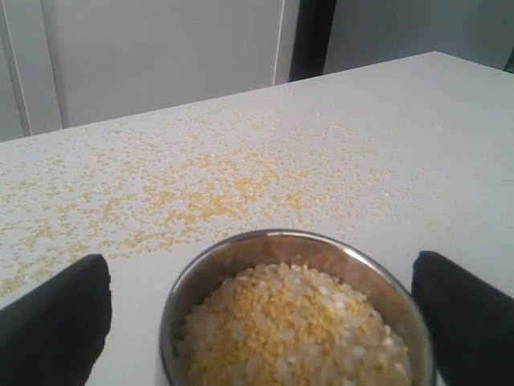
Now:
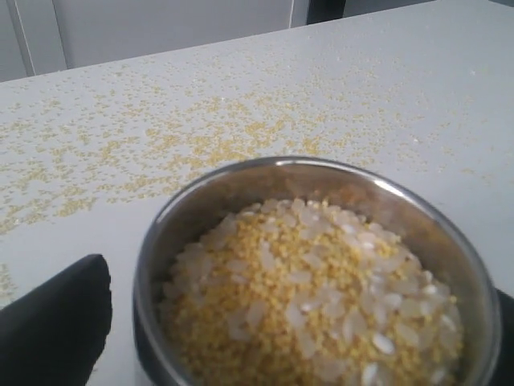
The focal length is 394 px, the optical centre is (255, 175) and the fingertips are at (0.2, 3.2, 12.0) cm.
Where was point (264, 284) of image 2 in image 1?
[258, 340]
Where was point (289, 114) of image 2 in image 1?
[274, 170]
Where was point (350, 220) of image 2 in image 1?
[326, 282]
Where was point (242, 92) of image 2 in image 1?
[230, 148]
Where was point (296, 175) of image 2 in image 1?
[282, 243]
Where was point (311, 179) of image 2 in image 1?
[293, 246]
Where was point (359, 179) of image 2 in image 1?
[332, 248]
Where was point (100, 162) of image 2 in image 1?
[101, 218]
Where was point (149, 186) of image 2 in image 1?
[147, 242]
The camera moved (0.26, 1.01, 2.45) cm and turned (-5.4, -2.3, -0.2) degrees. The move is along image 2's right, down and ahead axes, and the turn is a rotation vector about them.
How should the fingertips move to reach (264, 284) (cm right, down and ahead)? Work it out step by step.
Same point in image 1: (258, 340)
Lens distortion: small, but the shift is too small to rely on once the turn is undone
Depth by eye ≈ 8.0 cm
Right of the camera = (x - centre x) * depth / focal length = (264 - 255) * 8.0 / 394 = 0.2 cm
Down from the camera = (y - centre y) * depth / focal length = (284 - 175) * 8.0 / 394 = 2.2 cm
Offset = (right, down, depth) - fingertips = (0.2, 2.2, 8.0) - (0.2, 3.2, 12.0) = (0.0, -1.0, -4.0) cm
Is that point where the fingertips would close? no
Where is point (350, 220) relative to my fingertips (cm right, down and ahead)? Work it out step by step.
Same point in image 1: (326, 282)
Lens distortion: small
Corrected for the turn = (326, 282) rotated by (5.4, 2.3, 0.2) degrees = (341, 244)
Disparity in y = 244 - 220 = 24 px
Pixels from centre = 244 - 175 = 69 px
Depth = (focal length * move down - pixels from centre * move ahead) / disparity = (394 * 1.01 - 69 * 2.45) / 24 = (397.94 - 169.05) / 24 = 228.89 / 24 = 9.5 cm
Right of the camera = (x - centre x) * depth / focal length = (350 - 255) * 9.5 / 394 = 2.3 cm
Down from the camera = (y - centre y) * depth / focal length = (220 - 175) * 9.5 / 394 = 1.1 cm
Offset = (right, down, depth) - fingertips = (2.3, 1.1, 9.5) - (0.2, 3.2, 12.0) = (2.1, -2.1, -2.5) cm
Is that point where the fingertips would close? no
